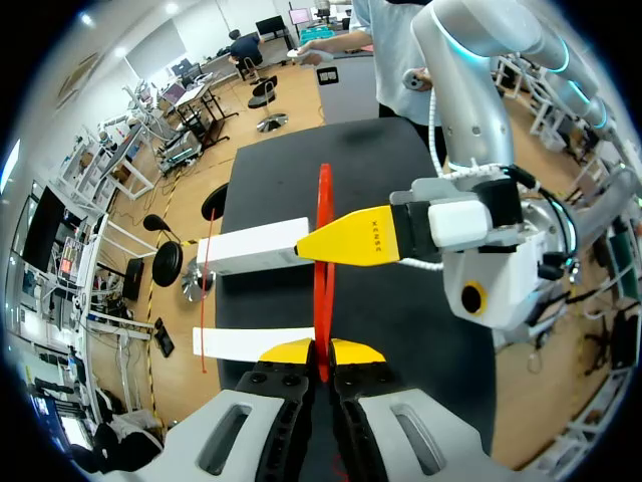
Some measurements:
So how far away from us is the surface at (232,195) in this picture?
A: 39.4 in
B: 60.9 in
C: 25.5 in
C
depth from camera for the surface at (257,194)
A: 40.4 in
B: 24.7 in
B
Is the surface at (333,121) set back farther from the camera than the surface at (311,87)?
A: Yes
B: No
B
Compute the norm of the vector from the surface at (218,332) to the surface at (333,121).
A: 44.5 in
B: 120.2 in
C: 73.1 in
C
